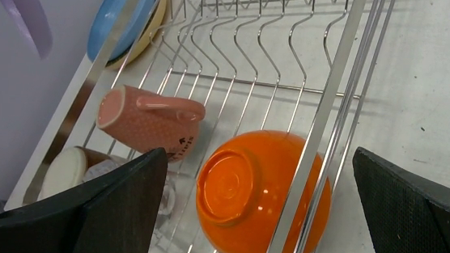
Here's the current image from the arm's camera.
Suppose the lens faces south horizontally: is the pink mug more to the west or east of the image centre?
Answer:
east
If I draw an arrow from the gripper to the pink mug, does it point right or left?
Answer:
left
